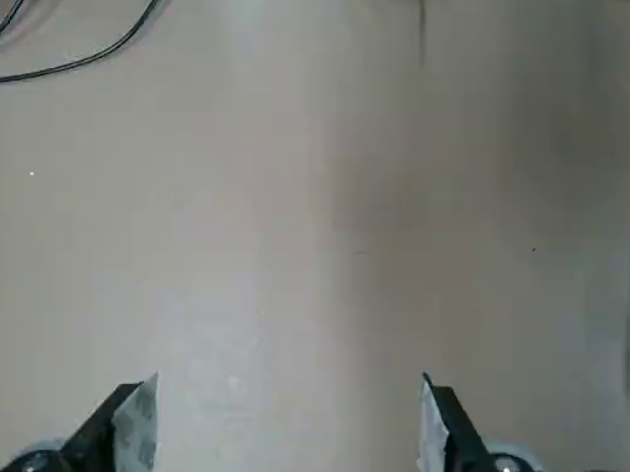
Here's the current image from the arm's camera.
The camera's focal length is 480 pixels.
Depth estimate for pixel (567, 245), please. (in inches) Estimated at 20.4 in.
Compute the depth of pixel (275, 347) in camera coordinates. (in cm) That's 51.7 cm.
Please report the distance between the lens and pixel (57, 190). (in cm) Maybe 51.6 cm.
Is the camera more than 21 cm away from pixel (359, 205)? Yes.
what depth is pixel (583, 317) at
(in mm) The camera is 517 mm from pixel (583, 317).
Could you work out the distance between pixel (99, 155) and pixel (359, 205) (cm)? About 28.4 cm, straight-line.
